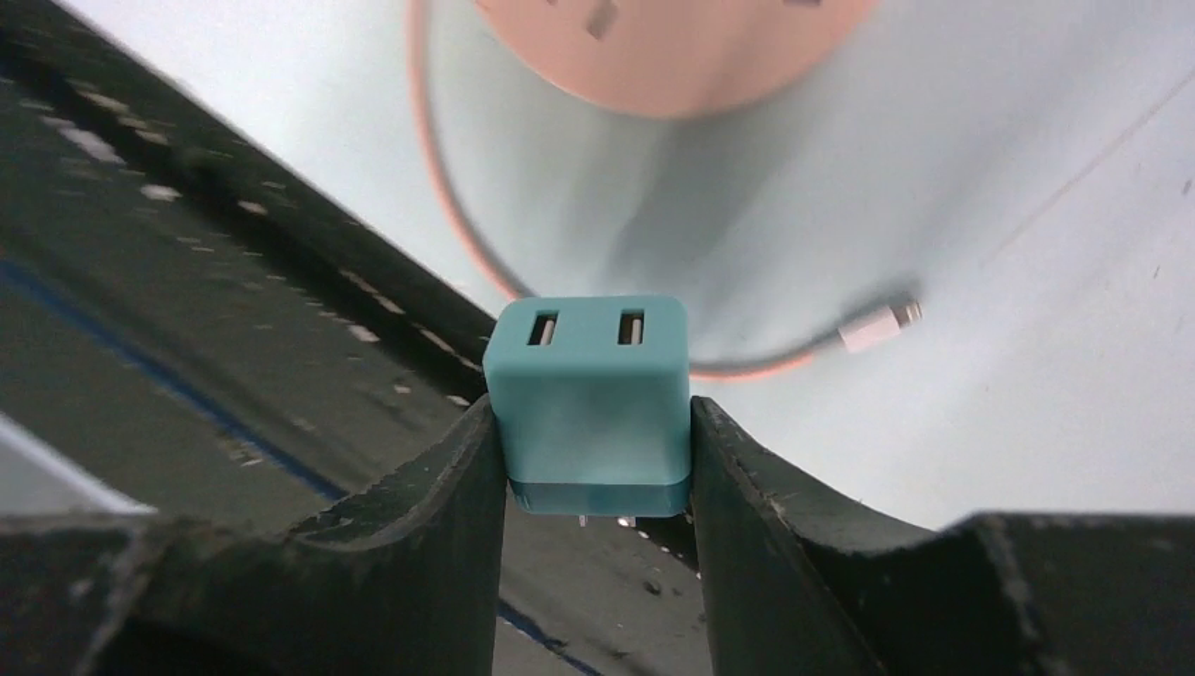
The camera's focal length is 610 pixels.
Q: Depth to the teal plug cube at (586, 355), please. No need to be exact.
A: around 4 inches
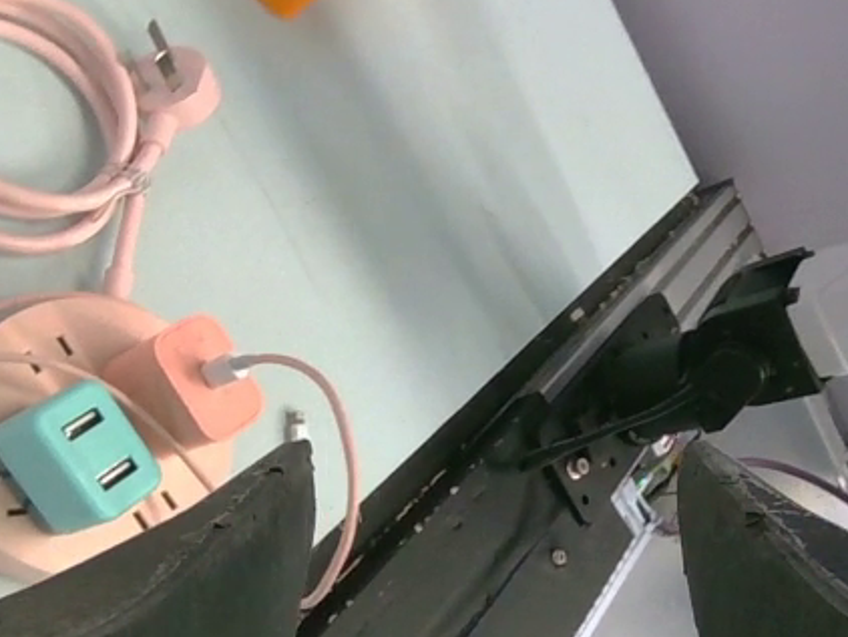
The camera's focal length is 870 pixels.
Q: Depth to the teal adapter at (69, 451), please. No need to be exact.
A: around 10 inches
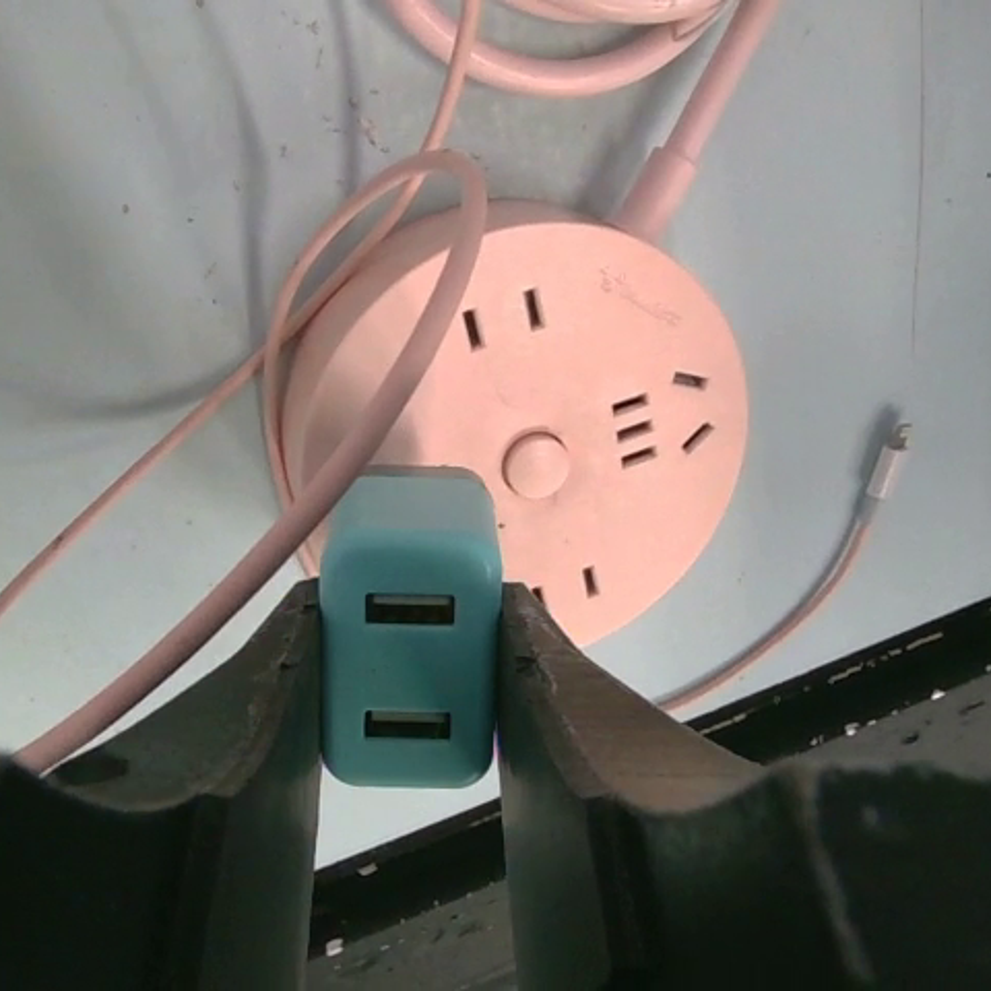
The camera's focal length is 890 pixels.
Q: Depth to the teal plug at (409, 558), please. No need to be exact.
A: around 5 inches
